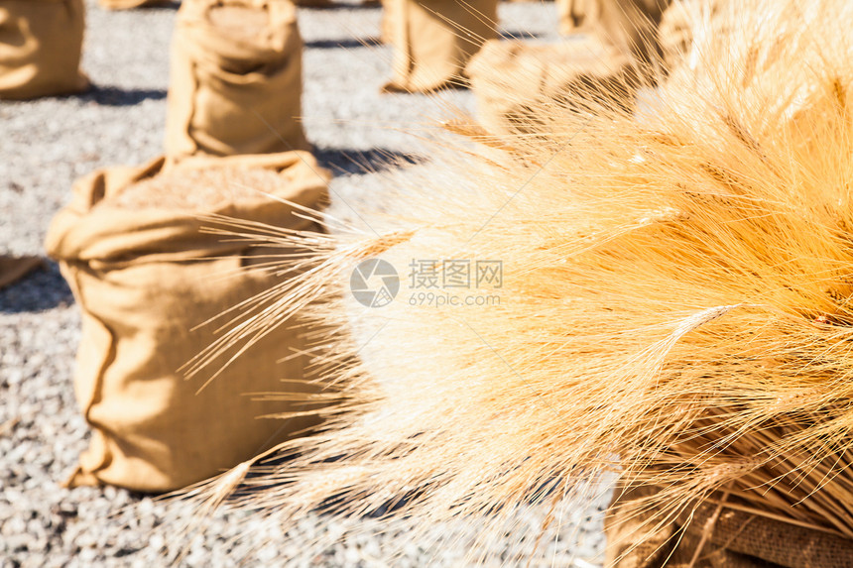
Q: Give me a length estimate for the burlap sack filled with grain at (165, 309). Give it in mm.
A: 500
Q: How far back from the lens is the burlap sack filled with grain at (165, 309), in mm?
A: 1417
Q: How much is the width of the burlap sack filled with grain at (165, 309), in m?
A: 0.339
